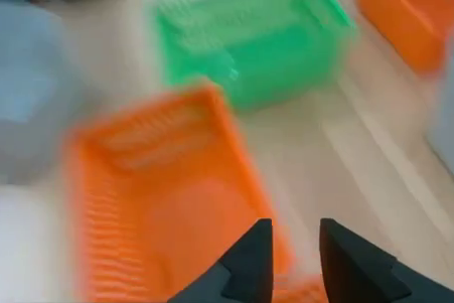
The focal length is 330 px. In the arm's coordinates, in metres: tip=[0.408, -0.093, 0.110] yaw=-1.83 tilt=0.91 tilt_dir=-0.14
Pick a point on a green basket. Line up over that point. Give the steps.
Green basket: pixel (264, 45)
Going straight down, the gripper lands at: (310, 289)
Error right in the image: about -0.033 m
Error up in the image: about 0.245 m
Image right, in the arm's axes = (cos(yaw), sin(yaw)) = (cos(-1.83), sin(-1.83)) = (-0.256, -0.967)
Image up, in the arm's axes = (-sin(yaw), cos(yaw)) = (0.967, -0.256)
Move = error right * image right + error up * image up = -0.033 * (-0.256, -0.967) + 0.245 * (0.967, -0.256) = (0.245, -0.031) m
New position = tip + move = (0.408, -0.093) + (0.245, -0.031) = (0.653, -0.124) m
Length of the move = sqrt(0.245^2 + (-0.031)^2) = 0.247 m
Already lined up (within 0.02 m)? 0.247 >= 0.02, so no
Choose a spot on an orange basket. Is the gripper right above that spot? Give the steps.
Orange basket: pixel (169, 201)
Going straight down, the gripper lands at: (310, 289)
Error right in the image: about -0.107 m
Error up in the image: about 0.076 m
Image right, in the arm's axes = (cos(yaw), sin(yaw)) = (cos(-1.83), sin(-1.83)) = (-0.256, -0.967)
Image up, in the arm's axes = (-sin(yaw), cos(yaw)) = (0.967, -0.256)
Move = error right * image right + error up * image up = -0.107 * (-0.256, -0.967) + 0.076 * (0.967, -0.256) = (0.101, 0.084) m
New position = tip + move = (0.408, -0.093) + (0.101, 0.084) = (0.509, -0.009) m
Length of the move = sqrt(0.101^2 + 0.084^2) = 0.131 m
Lined up (within 0.02 m)? 0.131 >= 0.02, so no
